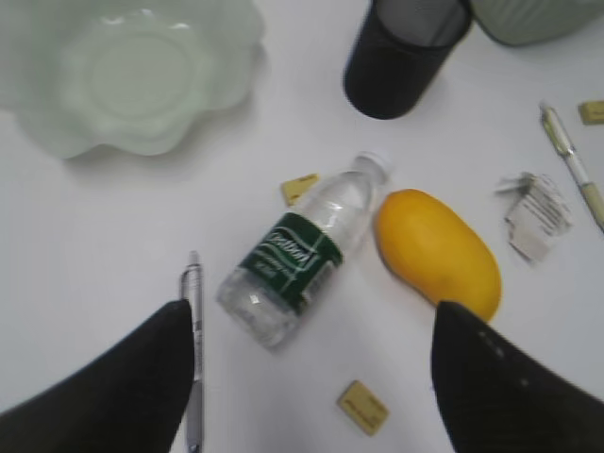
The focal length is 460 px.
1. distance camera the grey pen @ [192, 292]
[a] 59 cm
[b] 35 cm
b
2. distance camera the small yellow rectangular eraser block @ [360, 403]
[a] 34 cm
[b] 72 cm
a
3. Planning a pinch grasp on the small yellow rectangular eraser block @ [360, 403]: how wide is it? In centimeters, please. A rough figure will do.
2 cm.
